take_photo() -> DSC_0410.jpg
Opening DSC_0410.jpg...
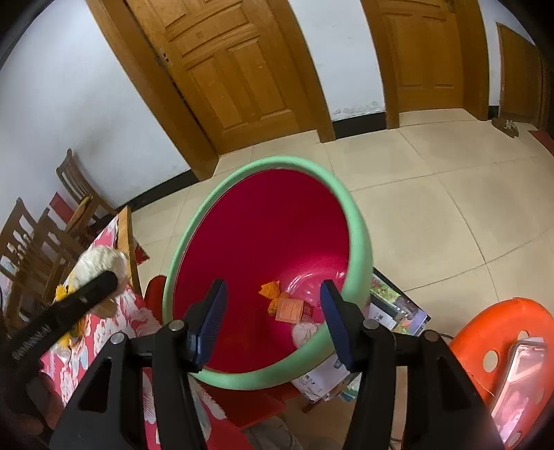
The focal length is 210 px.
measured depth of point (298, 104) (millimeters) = 1223
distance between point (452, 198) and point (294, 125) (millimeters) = 1094
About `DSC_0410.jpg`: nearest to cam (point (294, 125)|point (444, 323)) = point (444, 323)
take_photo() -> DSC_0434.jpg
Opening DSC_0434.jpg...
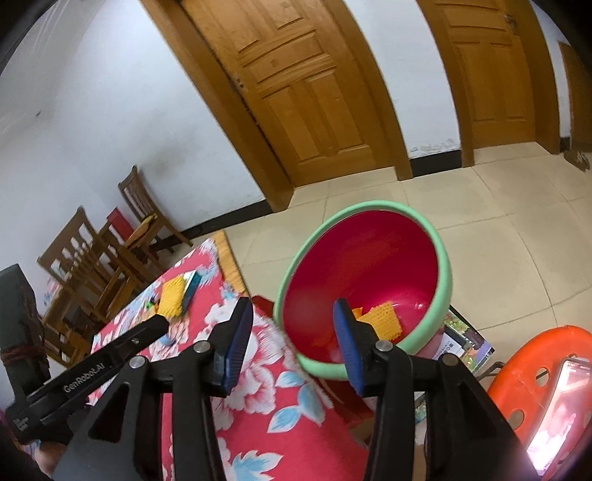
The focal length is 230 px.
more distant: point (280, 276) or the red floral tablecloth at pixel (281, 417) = point (280, 276)
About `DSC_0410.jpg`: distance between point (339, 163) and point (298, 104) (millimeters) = 539
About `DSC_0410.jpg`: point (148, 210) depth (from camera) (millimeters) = 1595
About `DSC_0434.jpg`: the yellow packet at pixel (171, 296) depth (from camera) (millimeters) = 338
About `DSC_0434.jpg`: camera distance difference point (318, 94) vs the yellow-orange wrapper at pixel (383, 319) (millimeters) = 798
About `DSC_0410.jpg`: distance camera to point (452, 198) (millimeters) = 686
